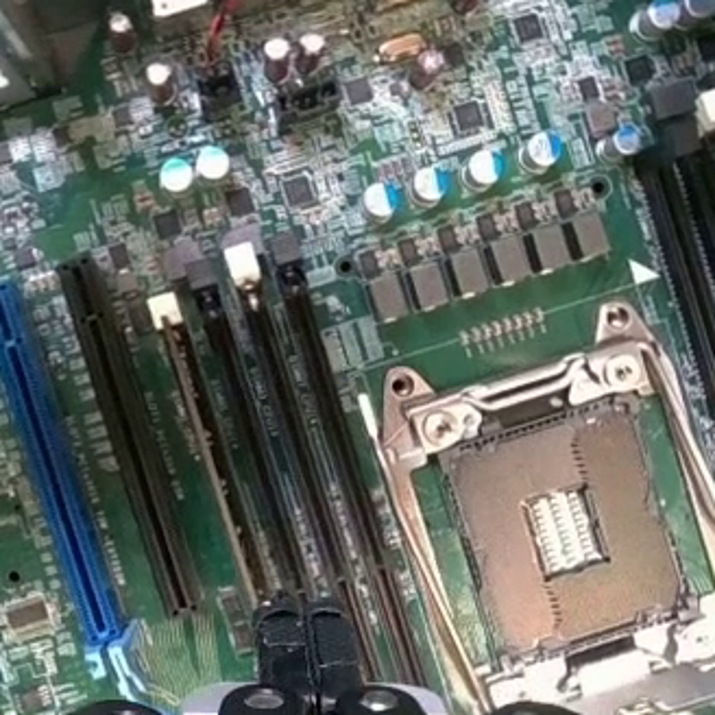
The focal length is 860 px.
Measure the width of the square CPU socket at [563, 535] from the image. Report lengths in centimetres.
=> approx. 4.8 centimetres
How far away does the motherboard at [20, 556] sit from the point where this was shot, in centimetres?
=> approx. 21.6 centimetres
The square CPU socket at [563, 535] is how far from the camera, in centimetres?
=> approx. 21.4 centimetres
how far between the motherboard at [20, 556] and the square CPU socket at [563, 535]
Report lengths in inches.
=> approx. 5.4 inches
